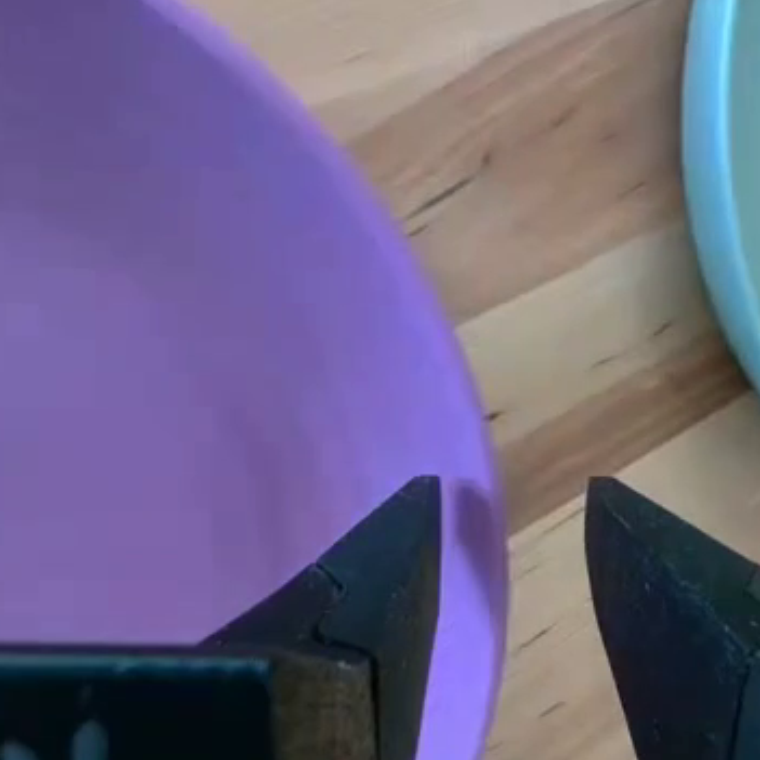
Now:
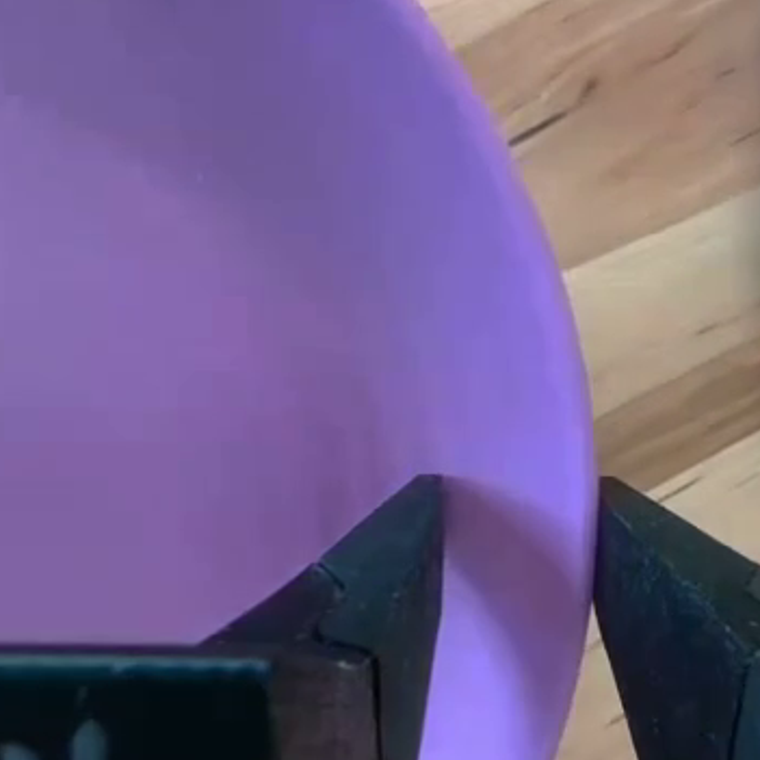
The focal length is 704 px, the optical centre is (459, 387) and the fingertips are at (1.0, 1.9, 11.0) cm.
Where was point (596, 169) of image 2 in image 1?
[499, 227]
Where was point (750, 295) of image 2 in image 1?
[641, 329]
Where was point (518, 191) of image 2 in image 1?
[405, 248]
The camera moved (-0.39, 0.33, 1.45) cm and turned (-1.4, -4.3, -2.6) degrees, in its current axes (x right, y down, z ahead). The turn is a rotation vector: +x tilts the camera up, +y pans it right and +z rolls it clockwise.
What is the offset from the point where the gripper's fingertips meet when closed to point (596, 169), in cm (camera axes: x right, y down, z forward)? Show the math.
Match in image 1: (499, 227)
Lens distortion: small
Without the rotation = (499, 227) rotated by (1.4, 4.3, 2.6) degrees = (560, 211)
Shift in y = 211 - 169 = 42 px
Pixels from centre = 211 - 387 = -176 px
Depth = (focal length × move down - pixels from centre × move ahead) / shift = (704 × 0.33 - (-176) × 1.45) / 42 = (232.32 - (-255.2)) / 42 = 487.52 / 42 = 11.6 cm
Right of the camera = (x - centre x) × depth / focal length = (596 - 459) × 11.6 / 704 = 2.3 cm
Down from the camera = (y - centre y) × depth / focal length = (169 - 387) × 11.6 / 704 = -3.6 cm
From the fingertips = (right, down, depth) - fingertips = (2.3, -3.6, 11.6) - (1.0, 1.9, 11.0) = (1.3, -5.5, 0.6) cm
Between the fingers? no
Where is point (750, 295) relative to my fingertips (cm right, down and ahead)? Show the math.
Match in image 1: (641, 329)
Lens distortion: small
Without the rotation = (641, 329) rotated by (1.4, 4.3, 2.6) degrees = (702, 320)
Shift in x = 702 - 750 = -48 px
Pixels from centre = 702 - 459 = 243 px
Depth = (focal length × move right - pixels from centre × move ahead) / shift = (704 × (-0.39) - 243 × 1.45) / (-48) = (-274.56 - 352.35) / (-48) = -626.91 / (-48) = 13.1 cm
Right of the camera = (x - centre x) × depth / focal length = (750 - 459) × 13.1 / 704 = 5.4 cm
Down from the camera = (y - centre y) × depth / focal length = (295 - 387) × 13.1 / 704 = -1.7 cm
From the fingertips = (right, down, depth) - fingertips = (5.4, -1.7, 13.1) - (1.0, 1.9, 11.0) = (4.4, -3.6, 2.1) cm
Between the fingers? no
